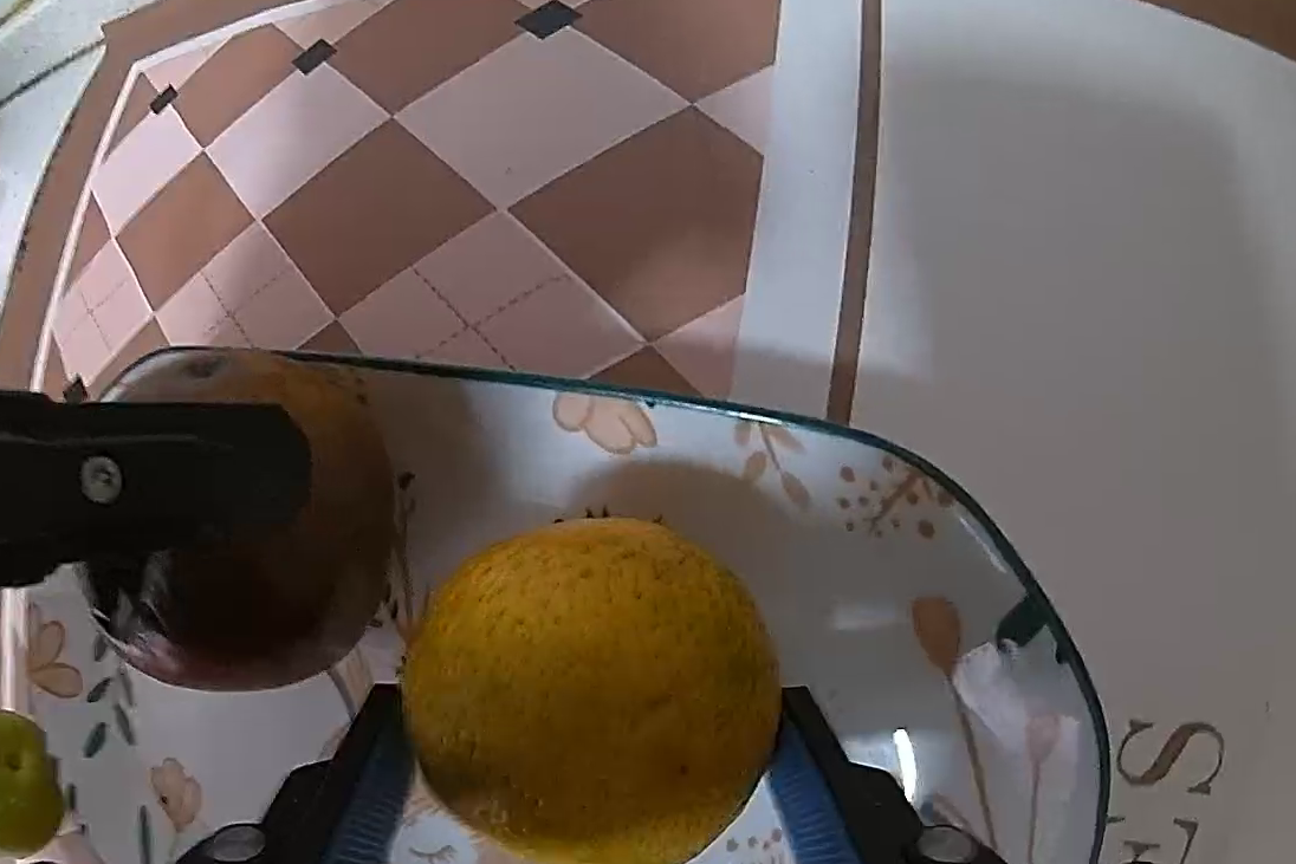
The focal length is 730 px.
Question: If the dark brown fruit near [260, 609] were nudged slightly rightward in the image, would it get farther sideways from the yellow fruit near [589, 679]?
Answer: No

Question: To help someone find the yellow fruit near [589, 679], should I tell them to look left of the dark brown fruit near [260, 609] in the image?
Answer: No

